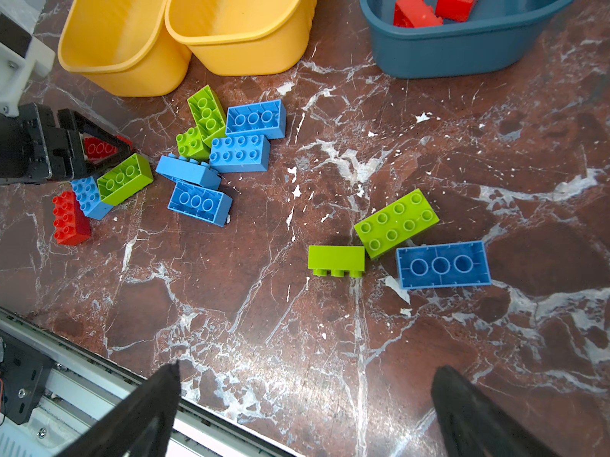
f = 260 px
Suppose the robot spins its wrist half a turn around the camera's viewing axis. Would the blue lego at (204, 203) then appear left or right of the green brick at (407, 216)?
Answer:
right
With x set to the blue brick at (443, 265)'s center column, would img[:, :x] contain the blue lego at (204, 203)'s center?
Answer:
yes
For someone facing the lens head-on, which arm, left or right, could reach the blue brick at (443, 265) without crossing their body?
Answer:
left
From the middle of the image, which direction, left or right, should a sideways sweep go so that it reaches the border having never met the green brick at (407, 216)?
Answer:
left
